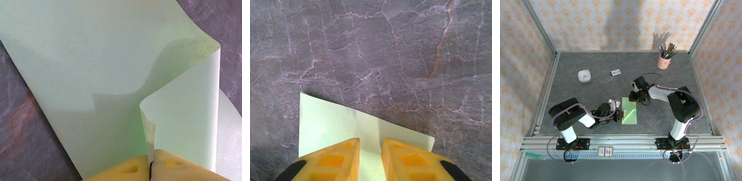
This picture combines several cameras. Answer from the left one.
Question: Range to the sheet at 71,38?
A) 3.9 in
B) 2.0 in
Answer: A

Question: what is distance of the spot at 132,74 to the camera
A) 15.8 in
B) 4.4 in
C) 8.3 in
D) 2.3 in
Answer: B

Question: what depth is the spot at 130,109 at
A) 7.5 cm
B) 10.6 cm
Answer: B

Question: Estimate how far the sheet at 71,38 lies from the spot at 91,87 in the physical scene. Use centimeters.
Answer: 2.0 cm

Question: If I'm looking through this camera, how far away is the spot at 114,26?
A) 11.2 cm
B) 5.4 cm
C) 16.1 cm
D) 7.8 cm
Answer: A

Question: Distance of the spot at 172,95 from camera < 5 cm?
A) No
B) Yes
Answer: A

